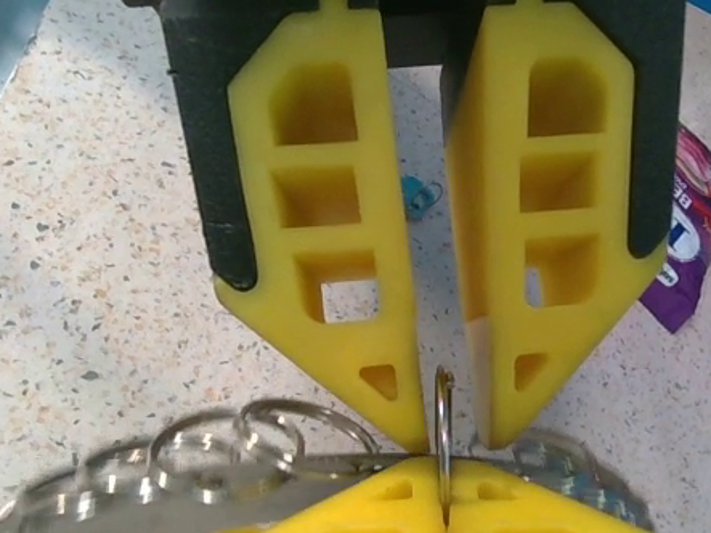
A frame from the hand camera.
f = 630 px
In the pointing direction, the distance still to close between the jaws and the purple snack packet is 0.325m.
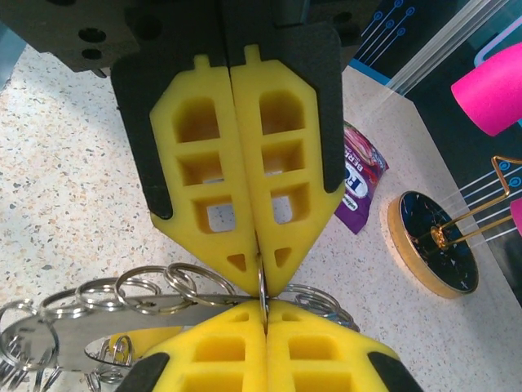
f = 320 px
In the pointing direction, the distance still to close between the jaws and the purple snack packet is 0.325m.
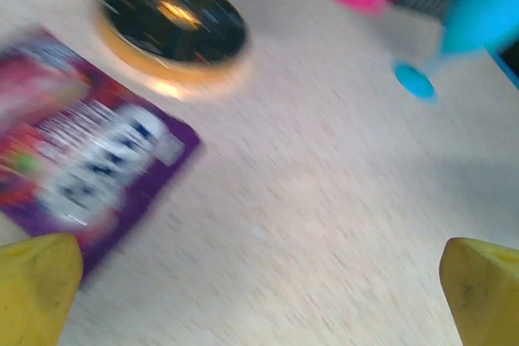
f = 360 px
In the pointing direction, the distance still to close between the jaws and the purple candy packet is 0.120m.
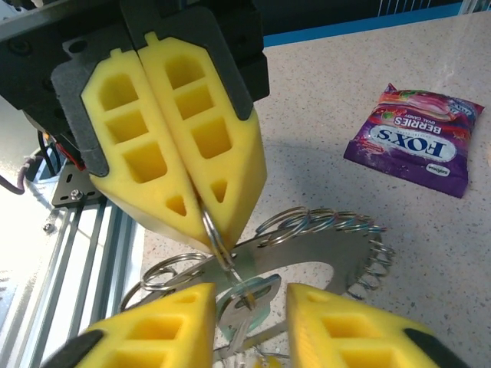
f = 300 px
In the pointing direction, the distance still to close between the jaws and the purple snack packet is 0.283m.
